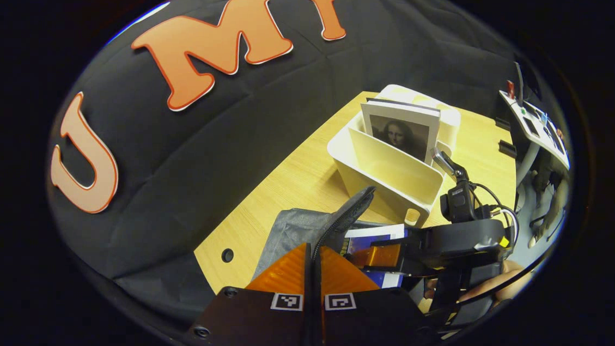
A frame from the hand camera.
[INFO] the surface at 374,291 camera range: 0.061 metres.
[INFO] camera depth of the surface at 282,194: 0.558 metres.
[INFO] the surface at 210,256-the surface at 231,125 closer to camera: The surface at 231,125.
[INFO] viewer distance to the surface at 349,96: 0.756 metres.
